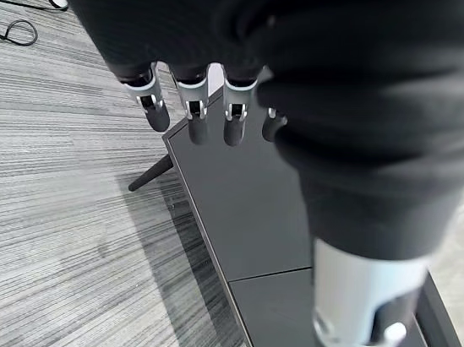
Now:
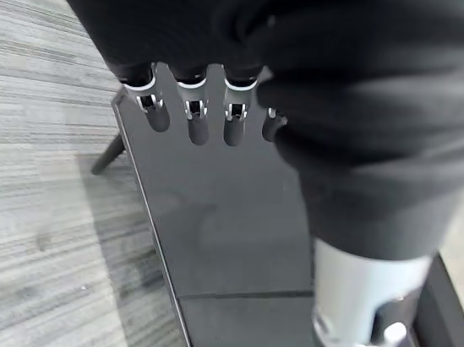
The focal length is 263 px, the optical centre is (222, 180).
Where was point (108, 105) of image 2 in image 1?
[132, 130]
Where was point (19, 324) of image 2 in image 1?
[96, 318]
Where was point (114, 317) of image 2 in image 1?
[161, 307]
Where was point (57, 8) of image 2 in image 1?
[82, 45]
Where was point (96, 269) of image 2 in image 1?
[143, 269]
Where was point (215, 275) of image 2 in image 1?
[260, 262]
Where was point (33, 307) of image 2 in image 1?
[103, 304]
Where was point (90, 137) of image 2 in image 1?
[123, 159]
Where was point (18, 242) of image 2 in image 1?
[85, 252]
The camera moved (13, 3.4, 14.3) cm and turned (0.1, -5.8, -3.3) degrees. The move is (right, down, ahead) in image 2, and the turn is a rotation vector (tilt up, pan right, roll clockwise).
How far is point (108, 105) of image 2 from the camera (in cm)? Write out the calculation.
Same point in image 1: (132, 130)
Lens distortion: small
Without the rotation = (132, 130) rotated by (-0.1, 5.8, 3.3) degrees = (164, 128)
Shift in x = 164 - 108 = 56 px
Pixels from centre = 164 - 222 = -58 px
Depth = (focal length * move right - pixels from centre * move ahead) / shift = (263 * 13 - (-58) * 14.3) / 56 = (3419 - (-829.4)) / 56 = 4248.4 / 56 = 75.9 cm
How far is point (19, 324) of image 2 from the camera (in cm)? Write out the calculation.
Same point in image 1: (96, 318)
Lens distortion: small
Without the rotation = (96, 318) rotated by (-0.1, 5.8, 3.3) degrees = (120, 306)
Shift in x = 120 - 19 = 101 px
Pixels from centre = 120 - 222 = -102 px
Depth = (focal length * move right - pixels from centre * move ahead) / shift = (263 * 13 - (-102) * 14.3) / 101 = (3419 - (-1458.6)) / 101 = 4877.6 / 101 = 48.3 cm
